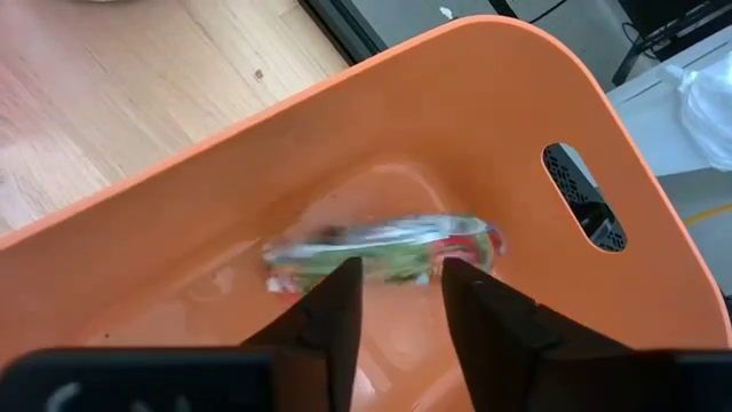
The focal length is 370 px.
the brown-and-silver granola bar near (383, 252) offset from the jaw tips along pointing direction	9.3 cm
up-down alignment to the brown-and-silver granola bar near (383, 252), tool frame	4.2 cm down
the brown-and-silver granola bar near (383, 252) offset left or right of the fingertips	0.2 cm to the left
